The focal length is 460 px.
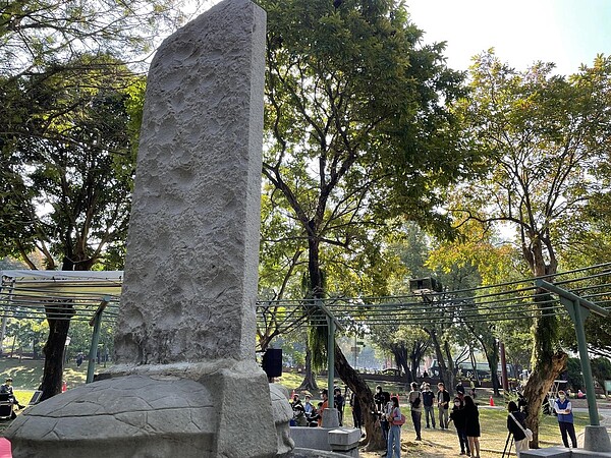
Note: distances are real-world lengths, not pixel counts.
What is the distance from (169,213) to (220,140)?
495mm

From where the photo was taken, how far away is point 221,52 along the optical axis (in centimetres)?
266

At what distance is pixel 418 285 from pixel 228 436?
7.70 metres

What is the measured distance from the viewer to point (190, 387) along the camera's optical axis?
6.67 ft

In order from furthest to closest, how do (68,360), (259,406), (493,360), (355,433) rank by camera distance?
(68,360)
(493,360)
(355,433)
(259,406)

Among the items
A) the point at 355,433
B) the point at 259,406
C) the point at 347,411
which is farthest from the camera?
the point at 347,411

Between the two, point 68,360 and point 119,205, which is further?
point 68,360

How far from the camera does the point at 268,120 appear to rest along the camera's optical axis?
10.9 m

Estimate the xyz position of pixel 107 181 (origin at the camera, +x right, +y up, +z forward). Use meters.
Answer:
(-5.65, 1.35, 13.05)

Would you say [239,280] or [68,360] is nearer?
[239,280]

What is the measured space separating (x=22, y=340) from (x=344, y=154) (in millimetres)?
41531

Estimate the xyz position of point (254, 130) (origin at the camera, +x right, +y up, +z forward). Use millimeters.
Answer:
(-287, 548, 2555)

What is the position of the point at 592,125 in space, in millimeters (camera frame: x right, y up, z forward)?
(6871, 2478, 10977)

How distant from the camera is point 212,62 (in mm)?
2678

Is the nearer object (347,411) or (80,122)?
(80,122)

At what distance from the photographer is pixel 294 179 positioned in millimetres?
11945

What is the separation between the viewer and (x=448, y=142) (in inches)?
362

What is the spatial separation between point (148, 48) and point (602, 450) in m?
8.71

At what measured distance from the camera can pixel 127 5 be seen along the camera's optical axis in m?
7.47

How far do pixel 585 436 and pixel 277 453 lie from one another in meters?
5.10

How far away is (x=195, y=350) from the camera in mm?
2260

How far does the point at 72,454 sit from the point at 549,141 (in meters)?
12.5

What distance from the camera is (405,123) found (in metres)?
8.77
